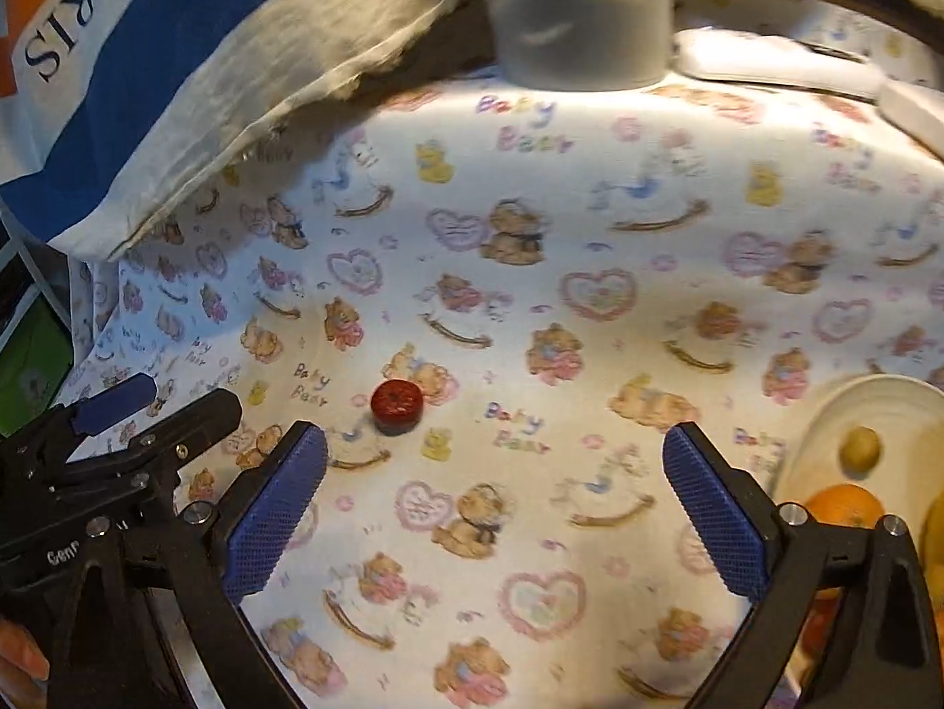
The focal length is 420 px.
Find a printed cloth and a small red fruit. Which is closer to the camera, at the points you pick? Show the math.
Printed cloth: pixel (564, 228), depth ~ 17.0 cm
Small red fruit: pixel (396, 406), depth ~ 20.1 cm
Comparison: 17.0 < 20.1
Closer: printed cloth
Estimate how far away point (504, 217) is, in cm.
17.3
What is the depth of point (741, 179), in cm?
13.1
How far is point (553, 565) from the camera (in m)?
0.152
